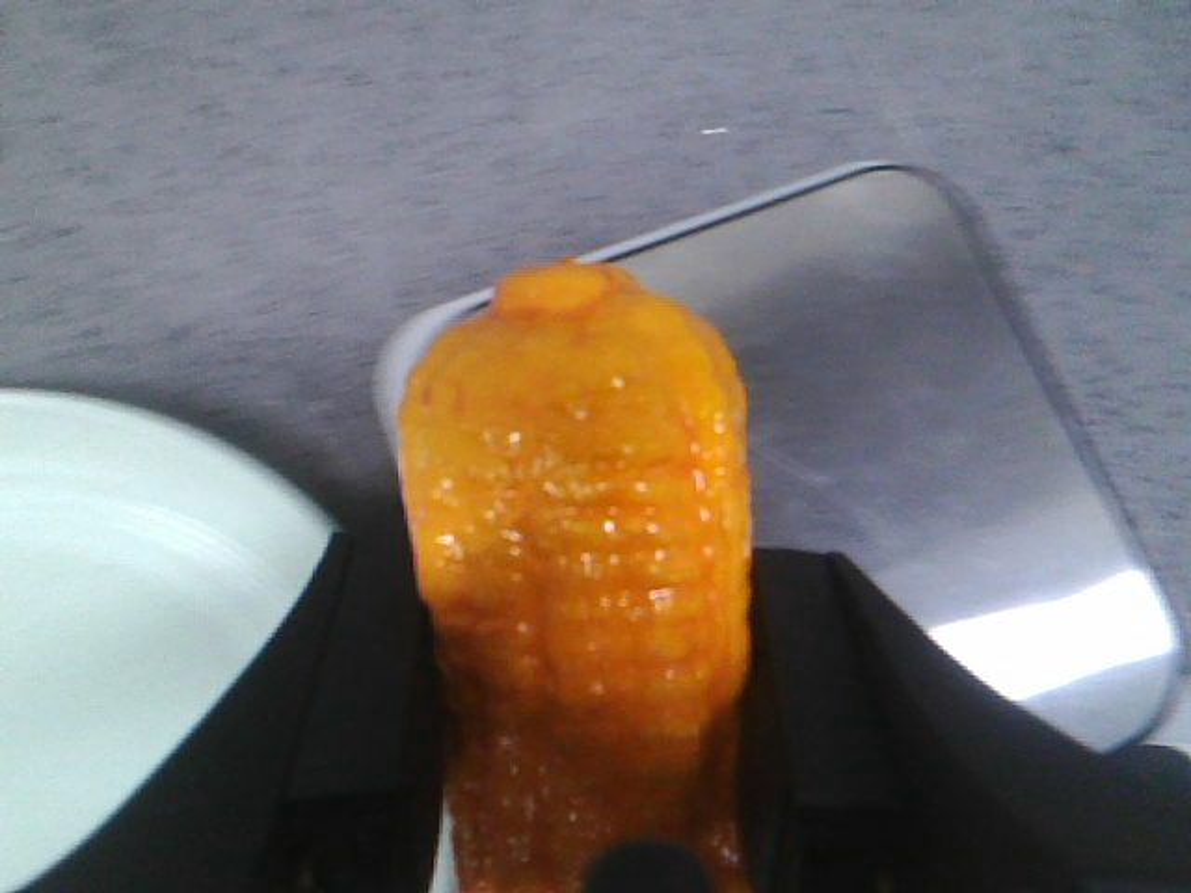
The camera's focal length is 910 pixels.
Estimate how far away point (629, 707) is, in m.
0.09
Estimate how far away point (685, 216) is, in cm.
25.1
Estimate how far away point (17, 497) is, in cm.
19.7
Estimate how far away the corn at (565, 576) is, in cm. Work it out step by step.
Physical size ≈ 3.6 cm
Opposite edges: (420, 580), (747, 573)
Apparent size = √((747 - 420)² + (580 - 573)²) = 327 px
Depth = focal length · physical size / apparent size = 910 · 3.6 / 327 = 10.0 cm
